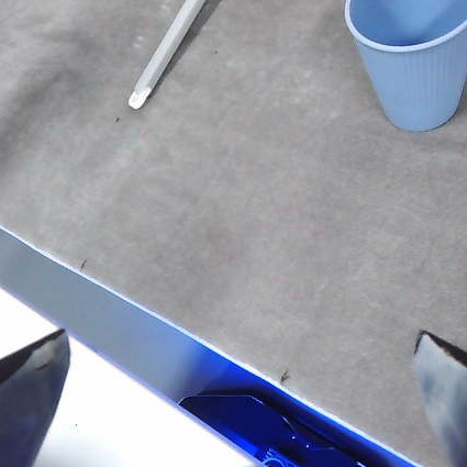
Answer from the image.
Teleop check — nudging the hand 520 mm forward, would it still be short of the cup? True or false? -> False.
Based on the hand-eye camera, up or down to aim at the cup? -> Up.
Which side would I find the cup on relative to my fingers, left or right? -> Right.
